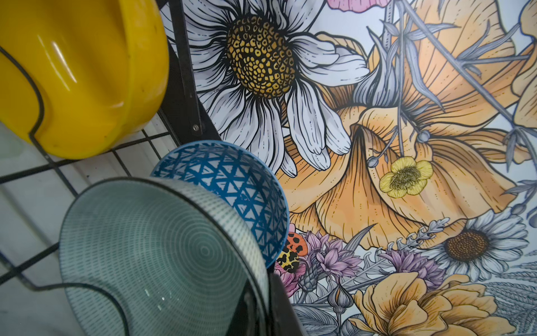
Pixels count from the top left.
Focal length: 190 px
fingertips—the blue bowl at [232, 186] distance in inches? My estimate: 4.3 in.
